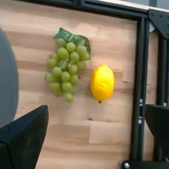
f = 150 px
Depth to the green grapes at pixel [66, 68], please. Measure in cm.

roughly 27.6 cm

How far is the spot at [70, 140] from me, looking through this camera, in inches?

roughly 12.0 in

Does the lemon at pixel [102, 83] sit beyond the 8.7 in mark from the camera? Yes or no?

yes

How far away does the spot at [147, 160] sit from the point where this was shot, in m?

roughly 0.310 m

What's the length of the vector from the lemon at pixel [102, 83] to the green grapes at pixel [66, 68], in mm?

roughly 71 mm

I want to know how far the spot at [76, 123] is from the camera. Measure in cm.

roughly 31.1 cm

